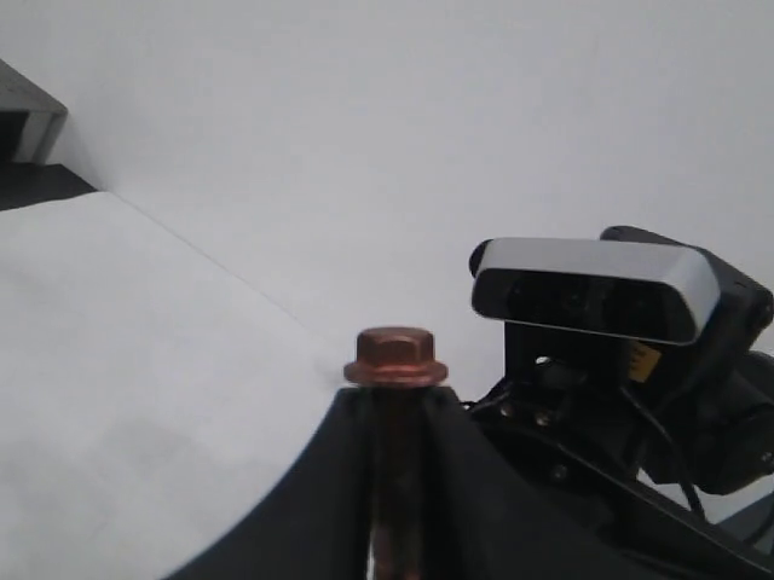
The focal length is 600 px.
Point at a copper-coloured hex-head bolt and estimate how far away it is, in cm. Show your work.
Pixel: (396, 355)
Edge pixels: (396, 328), (396, 387)
Size in the image = 387 - 328 = 59 px
True size ≈ 1.1 cm
Distance = focal length · true size / size in the image = 600 · 1.1 / 59 = 11.2 cm
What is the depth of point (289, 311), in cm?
75.3
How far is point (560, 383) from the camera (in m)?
0.24
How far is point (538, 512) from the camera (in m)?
0.07
